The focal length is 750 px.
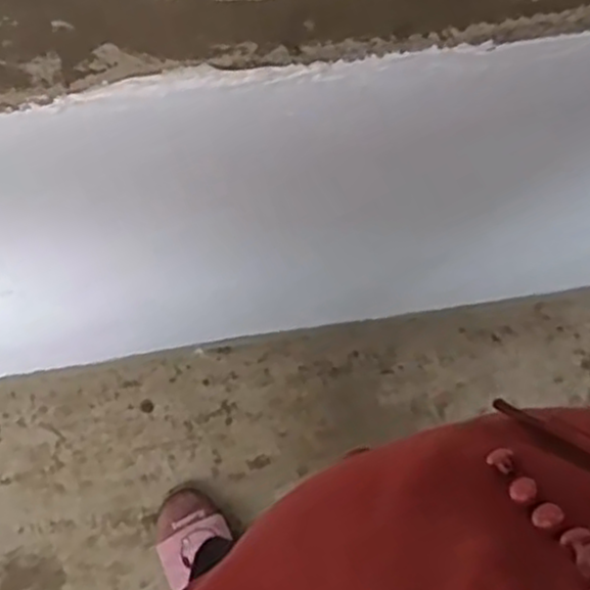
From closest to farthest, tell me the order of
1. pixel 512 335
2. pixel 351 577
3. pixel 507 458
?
pixel 351 577 → pixel 507 458 → pixel 512 335

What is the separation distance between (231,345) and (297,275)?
0.615 feet

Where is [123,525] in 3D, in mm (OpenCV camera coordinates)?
(-309, 402, 1364)

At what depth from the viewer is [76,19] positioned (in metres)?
0.35

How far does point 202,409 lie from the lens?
1411 mm

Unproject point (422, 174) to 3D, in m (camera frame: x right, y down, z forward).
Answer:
(0.194, -0.190, 1.174)

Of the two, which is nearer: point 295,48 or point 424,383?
point 295,48

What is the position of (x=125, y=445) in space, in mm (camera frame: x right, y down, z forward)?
(-313, 270, 1385)

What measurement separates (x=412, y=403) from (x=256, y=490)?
325 mm

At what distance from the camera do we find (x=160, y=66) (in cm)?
35.8

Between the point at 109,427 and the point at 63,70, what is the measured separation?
111.8 centimetres

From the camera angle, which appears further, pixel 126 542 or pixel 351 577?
pixel 126 542

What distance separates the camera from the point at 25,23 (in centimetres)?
35.1

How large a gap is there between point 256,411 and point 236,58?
1115 mm

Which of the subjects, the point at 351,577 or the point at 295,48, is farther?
the point at 295,48

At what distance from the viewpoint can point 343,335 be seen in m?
1.52

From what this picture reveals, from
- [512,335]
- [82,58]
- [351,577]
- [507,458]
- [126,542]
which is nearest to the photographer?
[351,577]

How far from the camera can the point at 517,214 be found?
113.5cm

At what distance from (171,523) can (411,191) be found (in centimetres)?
69.6

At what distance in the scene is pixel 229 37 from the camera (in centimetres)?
36.2

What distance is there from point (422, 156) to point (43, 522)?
0.91m

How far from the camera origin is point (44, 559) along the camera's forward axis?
134.7 cm

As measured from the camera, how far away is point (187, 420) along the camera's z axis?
140.4cm
